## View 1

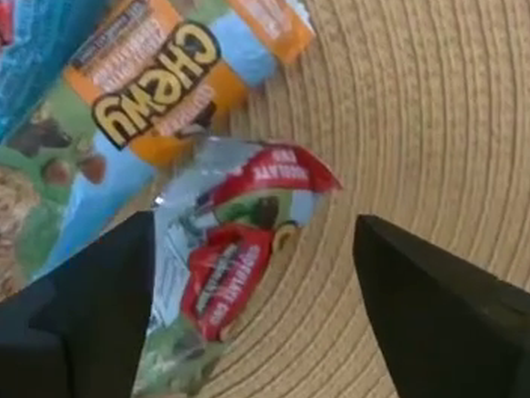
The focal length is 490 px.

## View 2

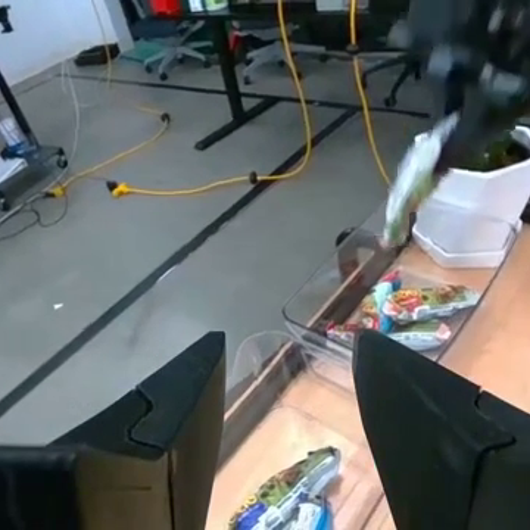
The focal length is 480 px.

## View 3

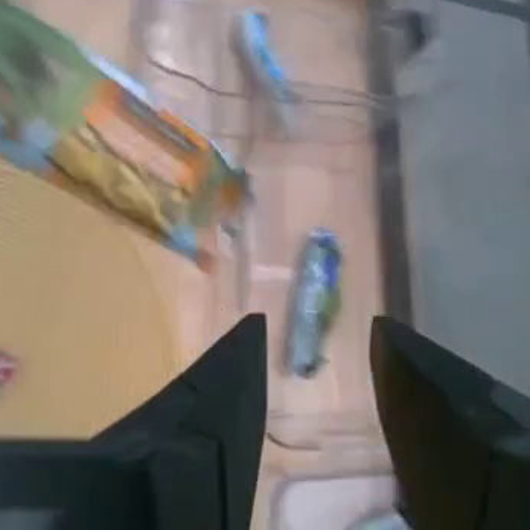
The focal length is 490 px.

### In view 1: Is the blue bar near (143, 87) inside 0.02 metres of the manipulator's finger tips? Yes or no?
No.

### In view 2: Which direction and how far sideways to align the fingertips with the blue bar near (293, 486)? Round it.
0.04 metres right.

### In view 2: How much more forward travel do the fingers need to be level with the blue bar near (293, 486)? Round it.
About 0.24 metres.

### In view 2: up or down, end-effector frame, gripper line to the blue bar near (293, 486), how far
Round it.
0.27 metres down.

